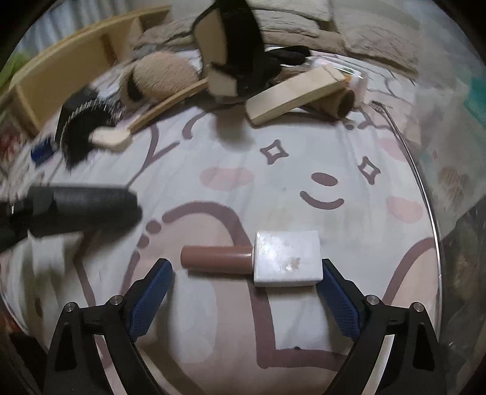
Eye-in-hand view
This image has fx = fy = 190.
If I'm looking through this camera, how far away is the brown cylindrical handle @ (235, 259)? Answer in mm. Format: JSON
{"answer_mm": 105}
Would you mind estimating how wide the brown cylindrical handle @ (235, 259) is? Answer in mm. Format: JSON
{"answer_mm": 16}
